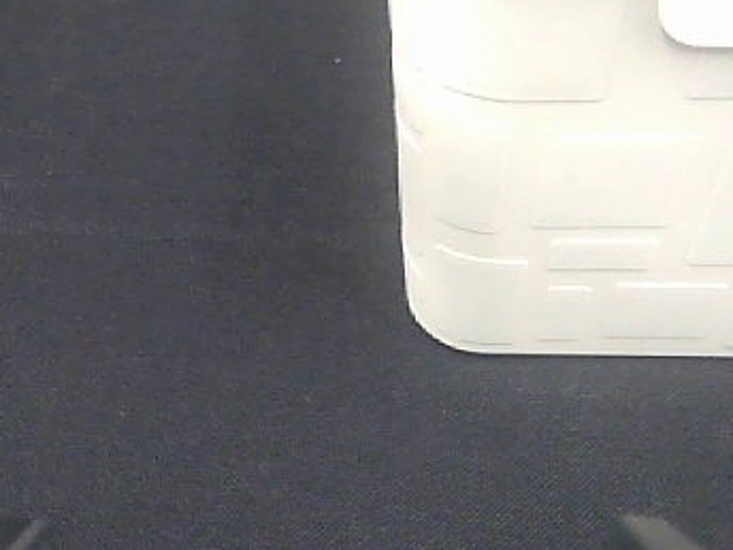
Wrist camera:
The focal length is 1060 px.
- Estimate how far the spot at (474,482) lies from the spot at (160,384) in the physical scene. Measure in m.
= 0.130
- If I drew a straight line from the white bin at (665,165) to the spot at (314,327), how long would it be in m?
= 0.163
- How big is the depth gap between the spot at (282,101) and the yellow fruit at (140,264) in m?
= not in the image
